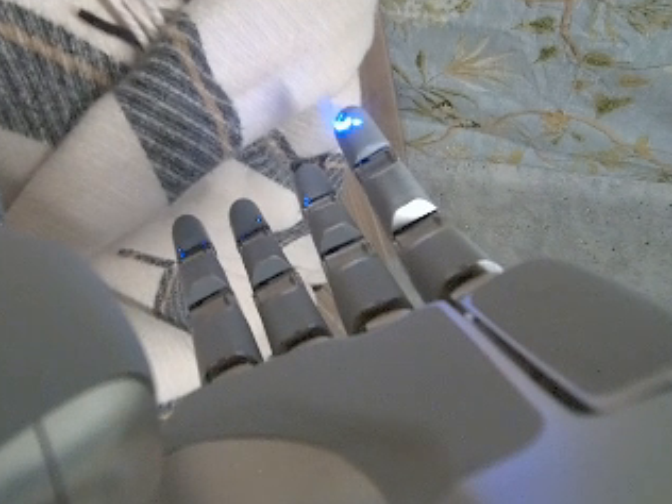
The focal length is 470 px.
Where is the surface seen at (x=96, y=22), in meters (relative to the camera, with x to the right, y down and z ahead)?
(-0.086, -0.076, 0.156)

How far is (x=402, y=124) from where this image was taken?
841mm

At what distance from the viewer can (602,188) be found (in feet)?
2.881

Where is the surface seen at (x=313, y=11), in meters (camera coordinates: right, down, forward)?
(-0.010, -0.092, 0.192)

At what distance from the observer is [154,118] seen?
16.0 centimetres

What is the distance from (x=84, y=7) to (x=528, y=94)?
0.661 m

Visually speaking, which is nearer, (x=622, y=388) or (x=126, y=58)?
(x=622, y=388)

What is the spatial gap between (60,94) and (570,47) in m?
0.611

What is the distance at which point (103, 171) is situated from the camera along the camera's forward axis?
159mm

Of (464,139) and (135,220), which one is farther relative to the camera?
(464,139)

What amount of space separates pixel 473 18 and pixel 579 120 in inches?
9.38

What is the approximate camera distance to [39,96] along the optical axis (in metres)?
0.153

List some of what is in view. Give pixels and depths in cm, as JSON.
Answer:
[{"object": "scarf", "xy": [173, 45], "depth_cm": 16.0}]

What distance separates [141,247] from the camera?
0.684ft

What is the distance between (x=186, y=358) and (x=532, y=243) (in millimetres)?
764

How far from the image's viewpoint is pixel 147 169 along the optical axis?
0.165m

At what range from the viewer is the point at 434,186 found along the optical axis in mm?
944

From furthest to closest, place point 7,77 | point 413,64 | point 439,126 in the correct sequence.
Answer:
point 439,126
point 413,64
point 7,77
